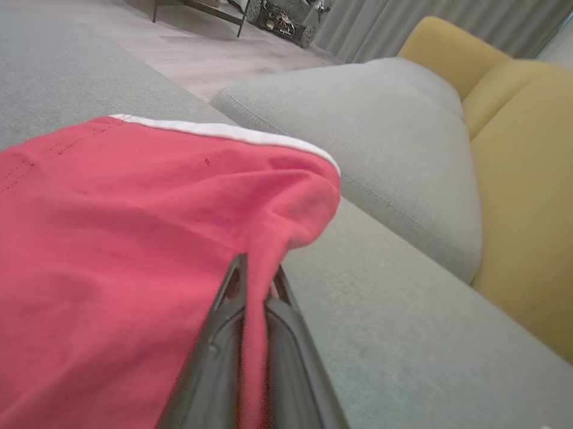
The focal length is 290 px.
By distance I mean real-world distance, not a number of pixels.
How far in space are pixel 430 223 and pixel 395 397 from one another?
1.195ft

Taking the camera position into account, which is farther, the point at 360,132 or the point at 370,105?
the point at 370,105

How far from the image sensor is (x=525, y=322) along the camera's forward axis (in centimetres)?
41.9

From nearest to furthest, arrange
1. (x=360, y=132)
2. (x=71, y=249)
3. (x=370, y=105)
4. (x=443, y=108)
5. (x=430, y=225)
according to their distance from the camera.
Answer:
(x=71, y=249), (x=430, y=225), (x=360, y=132), (x=370, y=105), (x=443, y=108)

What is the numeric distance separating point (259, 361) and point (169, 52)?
1.763 m

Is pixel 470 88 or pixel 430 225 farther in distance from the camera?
pixel 470 88

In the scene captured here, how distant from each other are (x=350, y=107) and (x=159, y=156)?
57.2 centimetres

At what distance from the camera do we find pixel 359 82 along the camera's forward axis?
0.885 metres

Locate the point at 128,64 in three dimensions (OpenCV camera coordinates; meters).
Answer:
(-0.201, -0.192, 0.366)

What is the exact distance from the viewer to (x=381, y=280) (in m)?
0.243

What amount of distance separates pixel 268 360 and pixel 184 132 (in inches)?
5.33

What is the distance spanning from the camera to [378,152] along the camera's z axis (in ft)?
1.767

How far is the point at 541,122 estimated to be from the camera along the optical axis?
2.562 ft

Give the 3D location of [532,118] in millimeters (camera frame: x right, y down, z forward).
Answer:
(646, -253, 854)

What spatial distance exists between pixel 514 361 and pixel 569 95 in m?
0.801

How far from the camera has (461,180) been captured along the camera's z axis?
64.9 cm

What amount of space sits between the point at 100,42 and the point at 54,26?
59 millimetres

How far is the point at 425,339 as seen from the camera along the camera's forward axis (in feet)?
0.704

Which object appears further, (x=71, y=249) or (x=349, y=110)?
(x=349, y=110)

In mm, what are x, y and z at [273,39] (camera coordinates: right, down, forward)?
(-123, -1563, 2750)

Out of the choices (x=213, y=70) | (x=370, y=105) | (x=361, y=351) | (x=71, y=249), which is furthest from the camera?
(x=213, y=70)

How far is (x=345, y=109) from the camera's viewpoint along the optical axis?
617 millimetres

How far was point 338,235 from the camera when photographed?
10.51 inches
